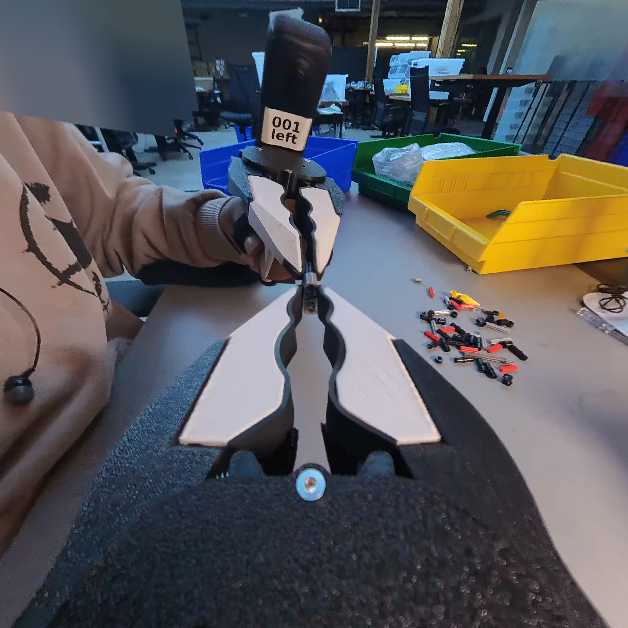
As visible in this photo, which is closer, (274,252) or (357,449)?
(357,449)

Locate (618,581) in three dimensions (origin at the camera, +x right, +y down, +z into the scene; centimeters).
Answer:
(16.3, 14.3, 14.1)

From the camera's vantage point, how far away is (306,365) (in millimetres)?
249

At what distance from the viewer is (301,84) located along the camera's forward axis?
196 millimetres

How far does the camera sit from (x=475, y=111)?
4.810 metres

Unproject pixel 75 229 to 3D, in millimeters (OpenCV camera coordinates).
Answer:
(-225, -80, 249)

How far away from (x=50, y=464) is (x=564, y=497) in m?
0.331

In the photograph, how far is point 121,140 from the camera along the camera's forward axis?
9.475ft

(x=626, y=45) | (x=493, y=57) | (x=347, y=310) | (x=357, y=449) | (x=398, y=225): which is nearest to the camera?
(x=357, y=449)

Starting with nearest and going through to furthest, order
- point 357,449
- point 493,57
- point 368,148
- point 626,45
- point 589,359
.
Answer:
point 357,449, point 589,359, point 368,148, point 626,45, point 493,57

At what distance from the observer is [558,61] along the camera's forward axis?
12.412 feet

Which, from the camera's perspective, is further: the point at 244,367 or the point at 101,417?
the point at 101,417

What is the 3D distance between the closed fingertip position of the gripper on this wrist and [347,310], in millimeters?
46

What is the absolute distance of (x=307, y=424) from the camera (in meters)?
0.206

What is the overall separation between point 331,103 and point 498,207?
8.358ft

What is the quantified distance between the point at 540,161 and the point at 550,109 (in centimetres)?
565.1

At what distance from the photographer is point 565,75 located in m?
3.742

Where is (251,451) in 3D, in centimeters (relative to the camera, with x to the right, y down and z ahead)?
(-1.6, 3.4, 6.5)

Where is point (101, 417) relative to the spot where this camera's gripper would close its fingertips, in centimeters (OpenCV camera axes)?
(-16.9, 9.7, 5.6)

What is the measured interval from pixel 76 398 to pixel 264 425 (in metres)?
0.201

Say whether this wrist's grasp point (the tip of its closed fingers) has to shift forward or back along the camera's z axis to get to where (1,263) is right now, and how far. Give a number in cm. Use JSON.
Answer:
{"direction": "forward", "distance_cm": 2.2}

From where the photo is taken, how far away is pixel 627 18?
121.15 inches

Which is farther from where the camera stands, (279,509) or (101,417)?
(101,417)

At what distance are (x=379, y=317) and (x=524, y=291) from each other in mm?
204

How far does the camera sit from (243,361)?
0.086m

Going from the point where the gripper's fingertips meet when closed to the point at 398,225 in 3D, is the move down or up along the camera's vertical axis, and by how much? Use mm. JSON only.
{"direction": "up", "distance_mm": 152}

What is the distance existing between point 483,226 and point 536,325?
27.3 centimetres
